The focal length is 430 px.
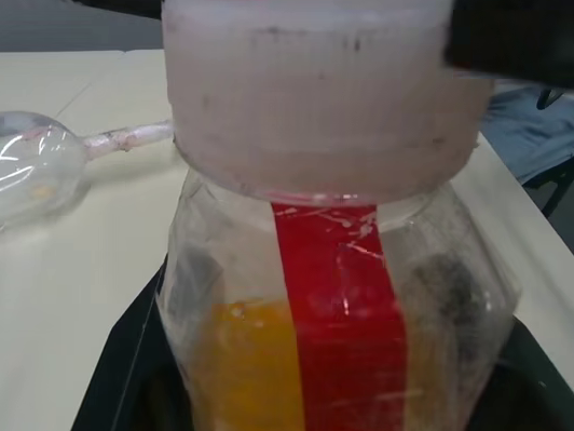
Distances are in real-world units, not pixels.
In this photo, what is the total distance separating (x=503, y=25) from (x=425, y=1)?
0.011 m

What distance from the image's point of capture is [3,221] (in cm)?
27.0

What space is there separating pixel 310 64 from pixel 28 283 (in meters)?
0.228

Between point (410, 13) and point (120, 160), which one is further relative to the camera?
point (120, 160)

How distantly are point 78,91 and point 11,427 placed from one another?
1.275ft

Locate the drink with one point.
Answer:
[247, 378]

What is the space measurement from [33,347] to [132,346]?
0.573ft

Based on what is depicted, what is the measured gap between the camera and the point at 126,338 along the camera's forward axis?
0.212 feet

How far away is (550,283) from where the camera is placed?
0.241m

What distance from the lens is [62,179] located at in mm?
275

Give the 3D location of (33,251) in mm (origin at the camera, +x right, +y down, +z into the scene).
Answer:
(-153, 22, 252)

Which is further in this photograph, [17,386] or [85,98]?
[85,98]

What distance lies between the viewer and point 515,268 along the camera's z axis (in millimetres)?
250

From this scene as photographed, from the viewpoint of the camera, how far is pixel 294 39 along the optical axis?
0.067m

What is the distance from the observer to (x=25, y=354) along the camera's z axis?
198 millimetres

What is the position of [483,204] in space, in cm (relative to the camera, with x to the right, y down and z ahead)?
(13.3, -0.7, 29.6)

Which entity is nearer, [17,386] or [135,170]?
[17,386]

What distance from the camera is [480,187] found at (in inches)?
12.26
